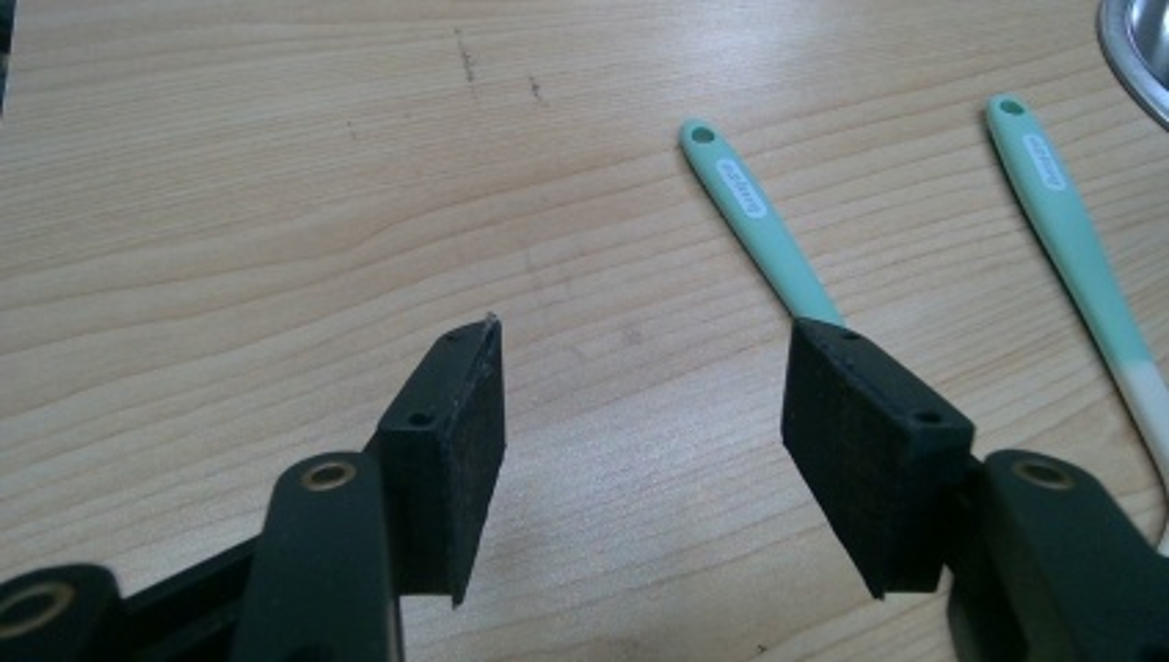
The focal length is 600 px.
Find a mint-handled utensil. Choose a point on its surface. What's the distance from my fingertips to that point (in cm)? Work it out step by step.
Where the fingertips would meet: at (638, 342), depth ~ 11.2 cm
Mint-handled utensil: at (1038, 172), depth ~ 19.2 cm
Forward = object depth - fingertip depth = 19.2 - 11.2 = 8.0 cm
Right of the fingertips ~ 13.6 cm
Down from the fingertips ~ -5.3 cm
Straight-line distance = sqrt(forward**2 + right**2 + down**2) = sqrt(8.0**2 + 13.6**2 + (-5.3)**2) = 16.6 cm
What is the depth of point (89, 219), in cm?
17.9
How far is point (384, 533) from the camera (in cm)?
5.8
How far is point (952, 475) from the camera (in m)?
0.07
